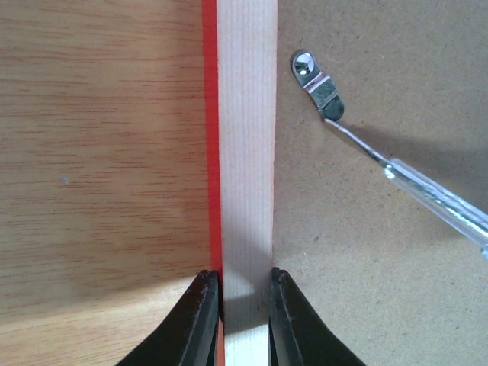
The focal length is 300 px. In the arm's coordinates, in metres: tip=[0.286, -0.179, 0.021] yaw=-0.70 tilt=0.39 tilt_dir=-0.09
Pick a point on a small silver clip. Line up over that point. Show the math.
Small silver clip: pixel (319, 85)
Spot straight below the gripper: (243, 286)
Error right in the picture: about 0.025 m
Error up in the picture: about 0.062 m
Picture right, in the arm's axes = (cos(yaw), sin(yaw)) = (cos(-0.70), sin(-0.70)) = (0.765, -0.644)
Picture up, in the arm's axes = (-sin(yaw), cos(yaw)) = (0.644, 0.765)
Move = error right * picture right + error up * picture up = 0.025 * (0.765, -0.644) + 0.062 * (0.644, 0.765) = (0.059, 0.031) m
Target = tip + move = (0.286, -0.179) + (0.059, 0.031) = (0.345, -0.148) m
Distance to move = sqrt(0.059^2 + 0.031^2) = 0.067 m
Lined up before moving (within 0.02 m)? 0.067 >= 0.02, so no
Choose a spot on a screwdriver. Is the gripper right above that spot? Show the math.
Screwdriver: pixel (460, 213)
Spot straight below the gripper: (243, 286)
Error right in the picture: about 0.056 m
Error up in the picture: about 0.026 m
Picture right, in the arm's axes = (cos(yaw), sin(yaw)) = (cos(-0.70), sin(-0.70)) = (0.765, -0.644)
Picture up, in the arm's axes = (-sin(yaw), cos(yaw)) = (0.644, 0.765)
Move = error right * picture right + error up * picture up = 0.056 * (0.765, -0.644) + 0.026 * (0.644, 0.765) = (0.060, -0.016) m
Target = tip + move = (0.286, -0.179) + (0.060, -0.016) = (0.346, -0.195) m
Distance to move = sqrt(0.060^2 + (-0.016)^2) = 0.062 m
Lined up (within 0.02 m)? 0.062 >= 0.02, so no
